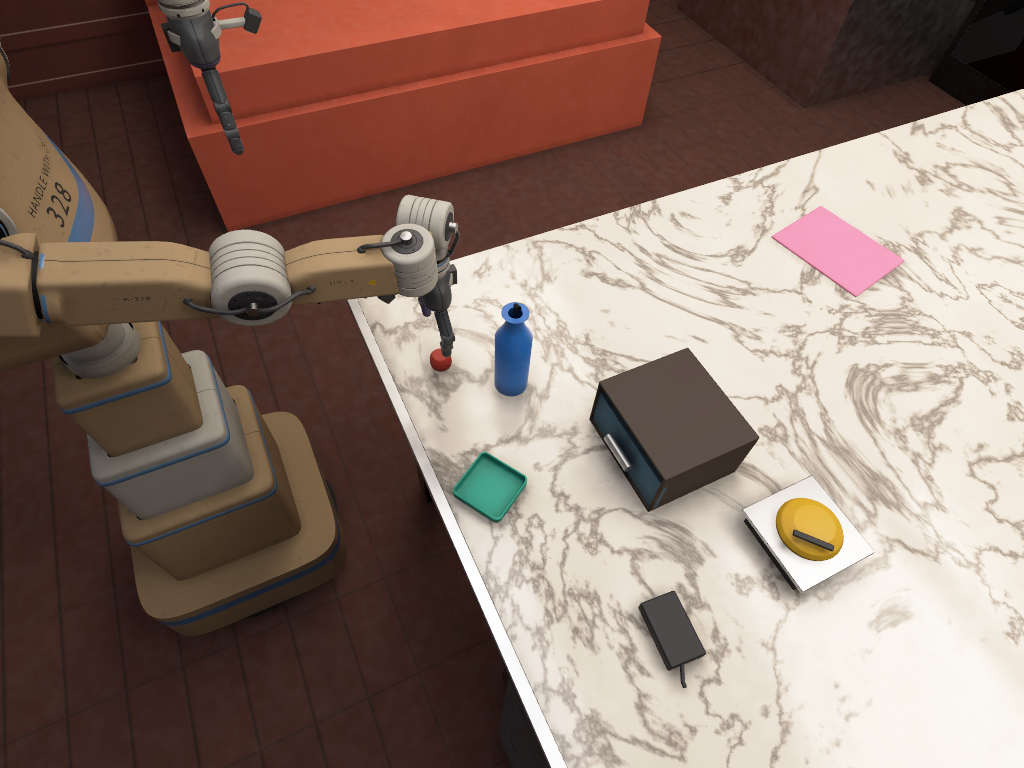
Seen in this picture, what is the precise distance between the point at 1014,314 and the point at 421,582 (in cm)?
156.4

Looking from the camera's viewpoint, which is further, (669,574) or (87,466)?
(87,466)

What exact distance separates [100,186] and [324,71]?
1223 mm

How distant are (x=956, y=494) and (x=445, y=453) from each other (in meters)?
0.844

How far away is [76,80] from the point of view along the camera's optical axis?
310.8 centimetres

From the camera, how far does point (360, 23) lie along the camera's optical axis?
239.9cm

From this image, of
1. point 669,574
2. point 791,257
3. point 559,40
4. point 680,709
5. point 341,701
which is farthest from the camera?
point 559,40

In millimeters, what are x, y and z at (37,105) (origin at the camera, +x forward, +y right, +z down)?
(3058, -2340, -1373)

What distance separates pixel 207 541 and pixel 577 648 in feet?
3.373

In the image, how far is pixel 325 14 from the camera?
7.968 feet

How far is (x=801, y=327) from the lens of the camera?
47.89 inches

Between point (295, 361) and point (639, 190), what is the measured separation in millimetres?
1710

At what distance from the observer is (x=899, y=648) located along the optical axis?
87.7 cm

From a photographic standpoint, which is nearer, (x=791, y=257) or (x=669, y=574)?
(x=669, y=574)

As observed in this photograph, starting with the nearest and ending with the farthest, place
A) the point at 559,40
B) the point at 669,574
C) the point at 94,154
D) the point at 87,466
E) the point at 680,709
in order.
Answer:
1. the point at 680,709
2. the point at 669,574
3. the point at 87,466
4. the point at 559,40
5. the point at 94,154

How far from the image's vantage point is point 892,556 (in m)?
0.955

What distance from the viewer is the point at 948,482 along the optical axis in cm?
103.2

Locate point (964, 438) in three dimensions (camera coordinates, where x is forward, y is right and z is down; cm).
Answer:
(108.3, 79.1, 9.5)

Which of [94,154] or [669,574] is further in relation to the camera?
[94,154]

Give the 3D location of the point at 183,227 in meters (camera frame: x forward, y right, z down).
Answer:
(2.604, -1.379, -0.657)

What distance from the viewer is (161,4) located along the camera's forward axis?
0.768m

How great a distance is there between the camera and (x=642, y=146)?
120.36 inches

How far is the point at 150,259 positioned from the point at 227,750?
1381 millimetres
